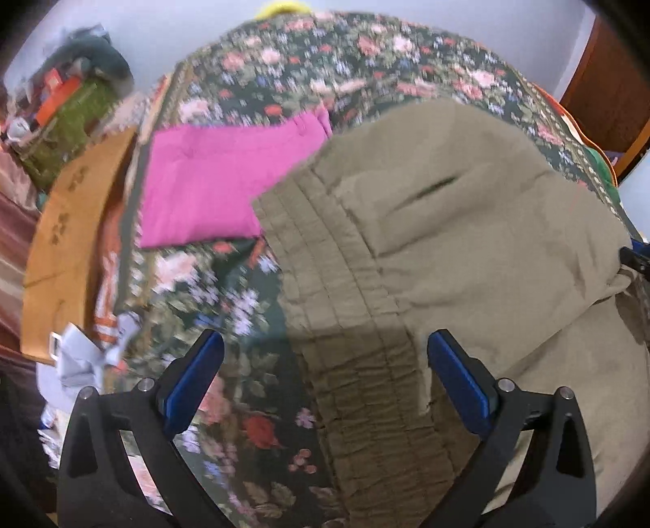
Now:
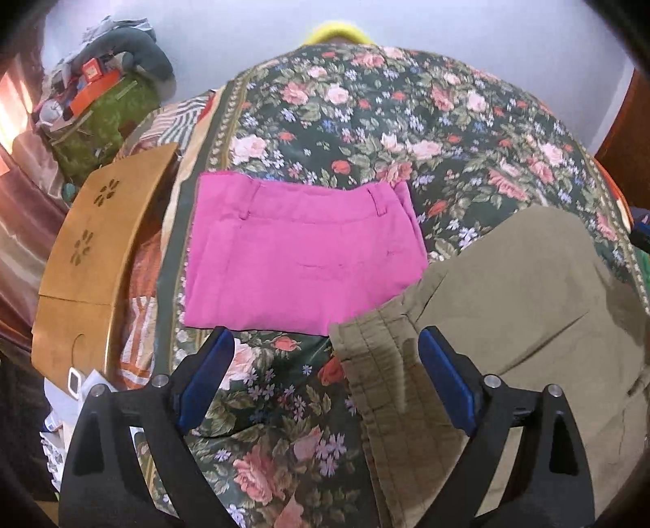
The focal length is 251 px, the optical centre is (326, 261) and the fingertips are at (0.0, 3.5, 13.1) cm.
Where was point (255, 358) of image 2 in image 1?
[197, 262]
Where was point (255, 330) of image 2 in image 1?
[198, 241]
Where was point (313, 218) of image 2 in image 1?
[246, 147]
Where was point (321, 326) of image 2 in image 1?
[254, 228]
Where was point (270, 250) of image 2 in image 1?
[210, 175]
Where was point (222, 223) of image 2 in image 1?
[171, 164]
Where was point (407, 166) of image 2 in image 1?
[331, 100]
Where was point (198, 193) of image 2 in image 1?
[153, 147]
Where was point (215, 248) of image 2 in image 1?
[166, 183]
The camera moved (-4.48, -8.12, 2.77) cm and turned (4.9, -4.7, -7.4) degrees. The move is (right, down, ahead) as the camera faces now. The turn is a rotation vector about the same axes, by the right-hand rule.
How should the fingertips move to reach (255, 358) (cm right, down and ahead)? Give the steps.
Match in image 1: (197, 262)
Lens distortion: too large to triangulate
Depth ≈ 20.4 cm
Right of the camera ≈ -6.2 cm
Down from the camera ≈ 8.6 cm
Offset = (right, down, depth) - fingertips = (-6.2, 8.6, 20.4) - (0.0, 3.5, 13.1) = (-6.2, 5.1, 7.3) cm
Would the fingertips close on that exact spot? no
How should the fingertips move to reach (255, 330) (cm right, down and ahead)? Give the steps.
Match in image 1: (198, 241)
Lens distortion: too large to triangulate
Depth ≈ 22.6 cm
Right of the camera ≈ -6.8 cm
Down from the camera ≈ 6.5 cm
Offset = (right, down, depth) - fingertips = (-6.8, 6.5, 22.6) - (0.0, 3.5, 13.1) = (-6.8, 3.0, 9.5) cm
Would the fingertips close on that exact spot? no
